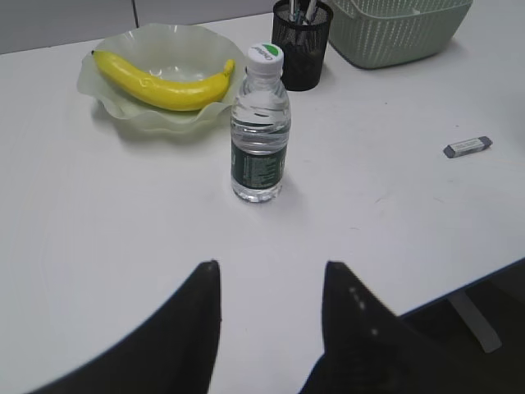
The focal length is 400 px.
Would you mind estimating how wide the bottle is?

5.7 centimetres.

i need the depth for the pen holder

53.7 centimetres.

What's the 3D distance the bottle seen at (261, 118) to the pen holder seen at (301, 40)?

22.1 centimetres.

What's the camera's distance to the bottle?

36.5 centimetres.

